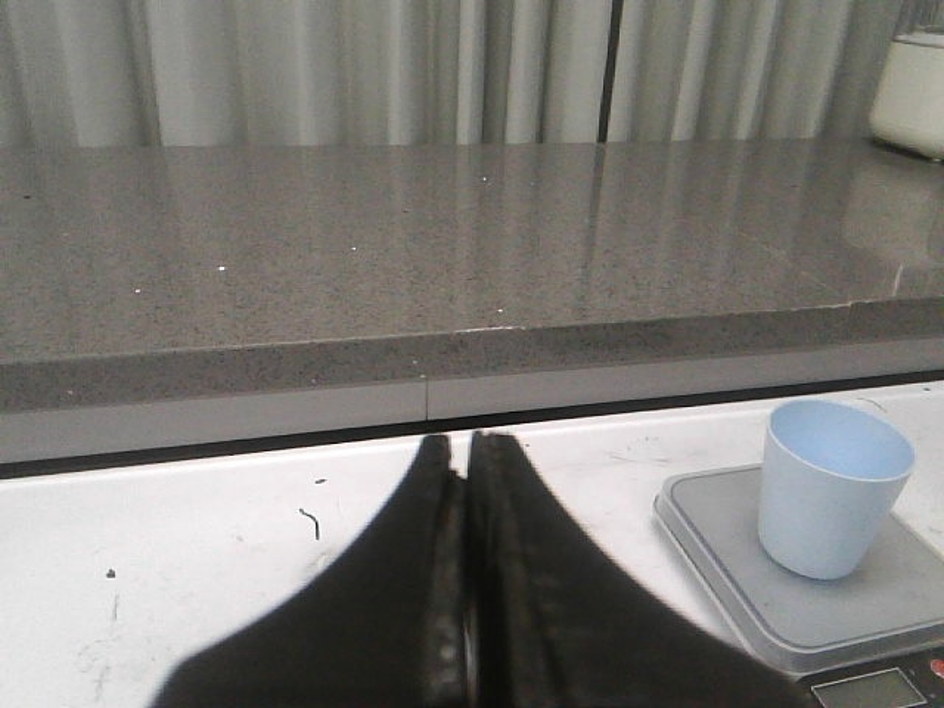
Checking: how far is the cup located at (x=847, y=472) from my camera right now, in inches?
16.2 in
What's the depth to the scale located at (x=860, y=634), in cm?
38.9 cm
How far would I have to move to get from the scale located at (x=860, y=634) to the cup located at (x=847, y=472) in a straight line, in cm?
8.5 cm
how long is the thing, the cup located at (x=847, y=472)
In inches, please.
4.0 in
